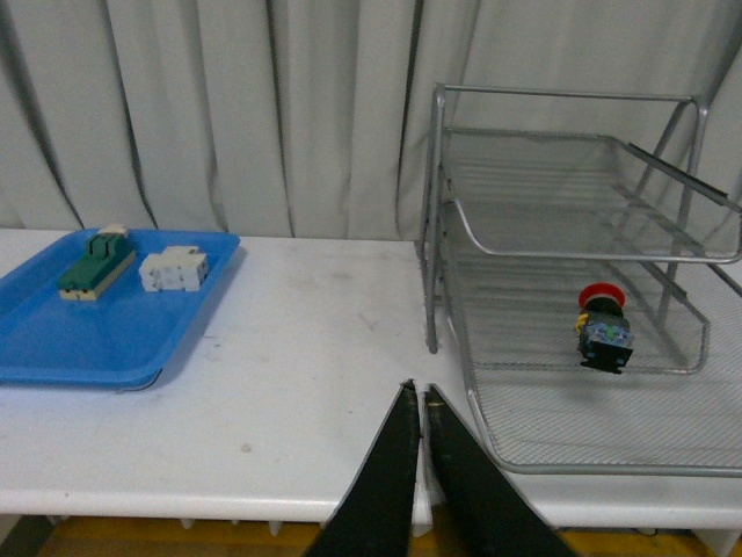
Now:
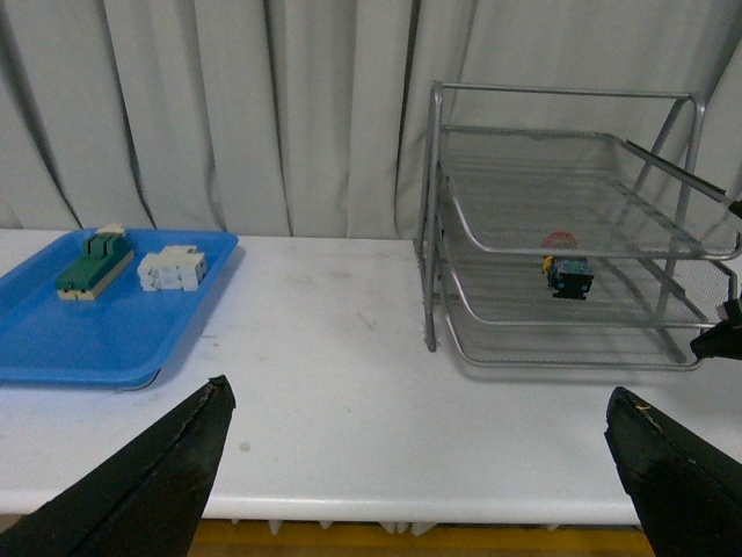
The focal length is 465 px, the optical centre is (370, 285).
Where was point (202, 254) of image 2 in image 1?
[204, 255]
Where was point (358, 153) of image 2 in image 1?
[360, 155]
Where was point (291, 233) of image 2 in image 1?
[293, 234]
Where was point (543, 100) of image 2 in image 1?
[545, 102]
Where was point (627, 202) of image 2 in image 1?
[629, 205]
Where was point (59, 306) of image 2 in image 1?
[61, 306]
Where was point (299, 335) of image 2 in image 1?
[300, 336]
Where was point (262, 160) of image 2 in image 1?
[264, 161]
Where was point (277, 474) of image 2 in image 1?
[278, 475]
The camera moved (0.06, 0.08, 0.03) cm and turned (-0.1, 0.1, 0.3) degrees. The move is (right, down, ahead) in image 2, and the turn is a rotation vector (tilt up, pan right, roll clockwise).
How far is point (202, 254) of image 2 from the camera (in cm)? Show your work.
Match in image 1: (204, 255)
Lens distortion: small
Without the rotation = (204, 255) rotated by (0.1, -0.1, -0.3) degrees = (203, 255)
Shift in x = 203 - 202 = 1 px, too small to triangulate
Depth by eye ≈ 60.7 cm
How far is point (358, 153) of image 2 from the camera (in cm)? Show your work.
Match in image 1: (360, 155)
Lens distortion: small
Without the rotation = (360, 155) rotated by (0.1, -0.1, -0.3) degrees = (358, 154)
Shift in y = 154 - 153 = 1 px, too small to triangulate
Depth by eye ≈ 65.3 cm
